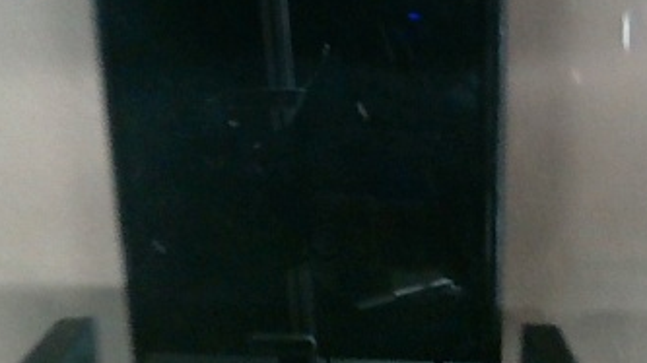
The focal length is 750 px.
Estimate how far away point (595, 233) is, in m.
0.15
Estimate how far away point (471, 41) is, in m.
0.12
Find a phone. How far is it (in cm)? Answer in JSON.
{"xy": [304, 30], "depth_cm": 12.5}
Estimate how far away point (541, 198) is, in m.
0.14
